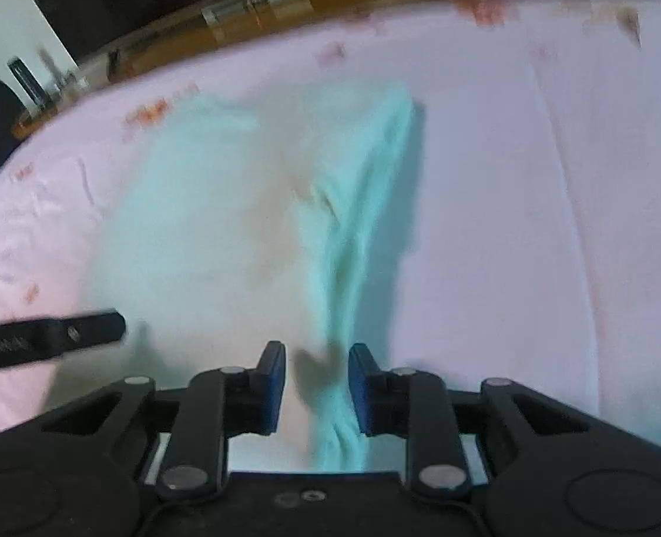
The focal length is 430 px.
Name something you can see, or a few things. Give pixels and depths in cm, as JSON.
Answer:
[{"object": "garment", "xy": [209, 226], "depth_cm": 24.6}]

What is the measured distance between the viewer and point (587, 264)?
0.618ft

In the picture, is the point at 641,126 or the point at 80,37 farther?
the point at 80,37

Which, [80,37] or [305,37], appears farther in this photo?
[80,37]

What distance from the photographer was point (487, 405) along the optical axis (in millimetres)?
85

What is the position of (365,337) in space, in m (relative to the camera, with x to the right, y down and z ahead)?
(0.017, 0.033, 0.207)

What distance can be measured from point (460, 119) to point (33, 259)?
16.16 inches

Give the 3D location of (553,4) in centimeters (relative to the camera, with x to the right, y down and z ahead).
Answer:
(24.2, -27.8, 36.1)

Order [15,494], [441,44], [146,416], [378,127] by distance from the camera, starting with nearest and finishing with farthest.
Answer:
[15,494], [146,416], [378,127], [441,44]

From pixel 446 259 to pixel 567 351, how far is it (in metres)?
0.078

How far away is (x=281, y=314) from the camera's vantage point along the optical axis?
19.2cm

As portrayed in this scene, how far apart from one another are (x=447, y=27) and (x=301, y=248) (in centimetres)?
32.9

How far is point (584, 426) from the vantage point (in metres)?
0.068

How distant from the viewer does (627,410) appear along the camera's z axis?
0.465 ft

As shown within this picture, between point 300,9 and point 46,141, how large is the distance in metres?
0.596

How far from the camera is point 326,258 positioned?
7.45 inches

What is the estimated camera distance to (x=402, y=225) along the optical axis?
0.791 feet

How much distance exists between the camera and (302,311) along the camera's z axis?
186mm
